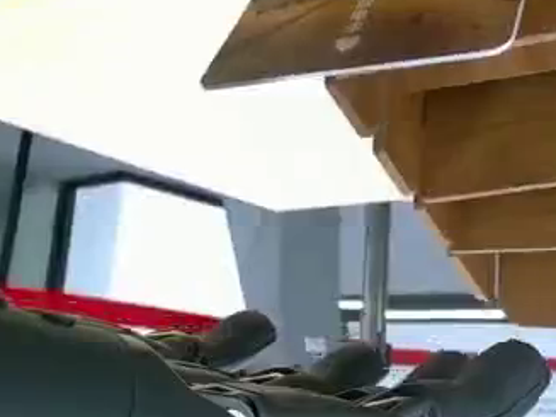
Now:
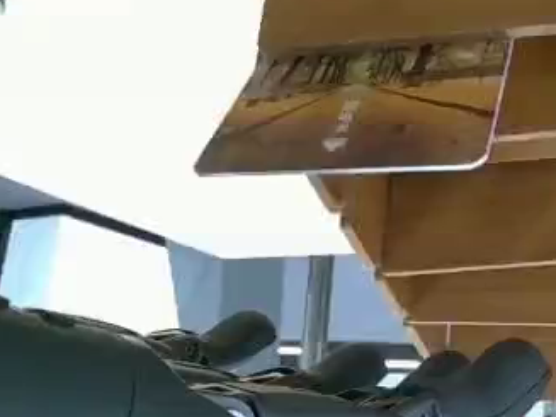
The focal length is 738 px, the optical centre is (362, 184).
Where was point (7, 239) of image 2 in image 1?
[72, 211]
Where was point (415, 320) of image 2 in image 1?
[460, 250]
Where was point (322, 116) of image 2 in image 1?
[334, 17]
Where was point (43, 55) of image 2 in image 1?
[74, 8]
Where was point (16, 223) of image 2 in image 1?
[79, 194]
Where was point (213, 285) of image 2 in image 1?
[272, 242]
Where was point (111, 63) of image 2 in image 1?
[142, 12]
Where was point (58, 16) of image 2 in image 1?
out of view
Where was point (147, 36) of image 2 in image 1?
out of view
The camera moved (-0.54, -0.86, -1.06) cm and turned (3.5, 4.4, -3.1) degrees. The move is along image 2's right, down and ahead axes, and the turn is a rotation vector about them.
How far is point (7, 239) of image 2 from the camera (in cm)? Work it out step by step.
Same point in image 1: (72, 211)
Lens distortion: small
Corrected for the turn = (72, 211) rotated by (-3.5, -4.4, 3.1) degrees = (1, 240)
Parallax in x = 1 - 7 = -6 px, too small to triangulate
Depth by eye ≈ 354.6 cm
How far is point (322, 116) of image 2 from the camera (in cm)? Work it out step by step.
Same point in image 1: (334, 17)
Lens distortion: small
Corrected for the turn = (334, 17) rotated by (-3.5, -4.4, 3.1) degrees = (285, 60)
Parallax in y = 60 - 116 = -56 px
Pixels from centre = 60 - 184 = -124 px
Depth = (focal length * move down - pixels from centre * move ahead) / parallax = (738 * (-0.86) - (-124) * (-1.06)) / (-56) = (-634.68 - 131.44) / (-56) = -766.12 / (-56) = 13.7 cm
